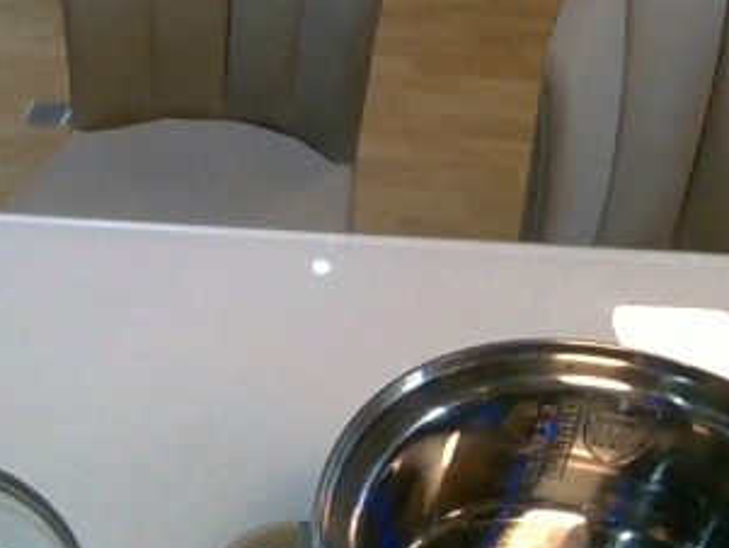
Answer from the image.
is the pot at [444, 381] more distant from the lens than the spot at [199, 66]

No

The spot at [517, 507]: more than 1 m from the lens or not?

No

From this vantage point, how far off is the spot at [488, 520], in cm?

Estimated at 45.4 cm.

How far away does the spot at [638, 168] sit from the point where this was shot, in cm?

121.3 cm.

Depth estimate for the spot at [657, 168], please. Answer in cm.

Approximately 122.3 cm.

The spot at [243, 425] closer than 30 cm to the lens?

No

